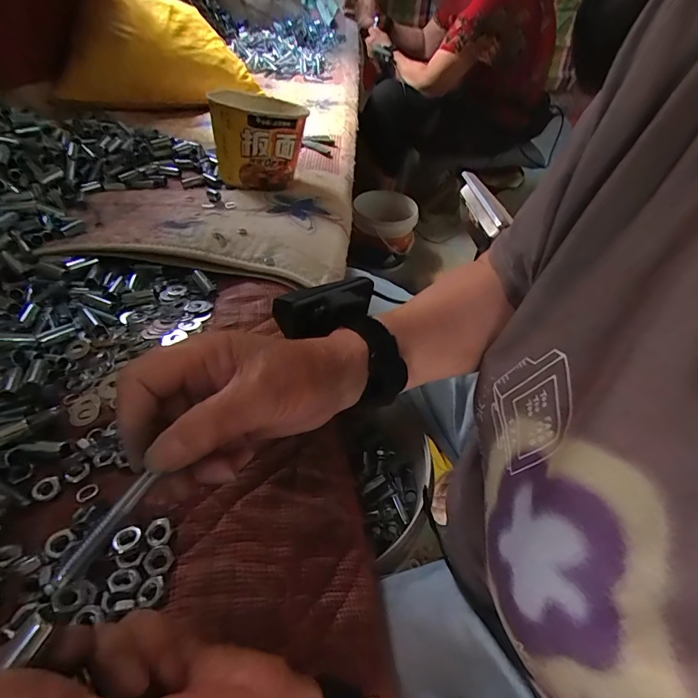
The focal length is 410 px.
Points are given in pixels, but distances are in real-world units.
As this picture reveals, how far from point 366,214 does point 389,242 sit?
11.5 cm

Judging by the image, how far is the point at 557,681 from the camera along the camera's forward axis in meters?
0.19

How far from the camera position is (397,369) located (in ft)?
0.85

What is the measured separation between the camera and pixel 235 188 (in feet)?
1.96

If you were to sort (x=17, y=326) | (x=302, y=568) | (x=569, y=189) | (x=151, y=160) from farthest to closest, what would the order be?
(x=151, y=160) > (x=17, y=326) > (x=302, y=568) > (x=569, y=189)

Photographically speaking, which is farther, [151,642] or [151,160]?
[151,160]

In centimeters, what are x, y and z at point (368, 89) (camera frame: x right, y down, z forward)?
(5.4, -73.9, 116.6)

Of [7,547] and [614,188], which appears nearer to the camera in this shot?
[614,188]

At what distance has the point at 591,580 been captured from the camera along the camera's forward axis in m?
0.18

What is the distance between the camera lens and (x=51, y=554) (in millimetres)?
248

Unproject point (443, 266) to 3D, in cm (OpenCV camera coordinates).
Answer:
(31.8, -27.8, 137.6)

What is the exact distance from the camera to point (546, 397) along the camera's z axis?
22.7 cm

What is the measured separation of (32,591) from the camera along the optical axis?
0.23 metres

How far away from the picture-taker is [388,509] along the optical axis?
48.9cm

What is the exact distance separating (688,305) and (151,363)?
22.9 cm

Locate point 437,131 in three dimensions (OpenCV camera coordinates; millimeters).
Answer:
(257, -635, 1192)

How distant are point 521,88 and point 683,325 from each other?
1.31 meters

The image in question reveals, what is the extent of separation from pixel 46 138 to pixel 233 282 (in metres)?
0.36

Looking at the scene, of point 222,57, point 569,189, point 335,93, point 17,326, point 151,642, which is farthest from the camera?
point 335,93

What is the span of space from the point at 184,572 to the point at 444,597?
21.3 cm

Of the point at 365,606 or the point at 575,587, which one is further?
the point at 365,606

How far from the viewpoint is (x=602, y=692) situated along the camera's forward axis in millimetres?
173

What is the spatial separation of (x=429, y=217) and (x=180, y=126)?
0.96 meters
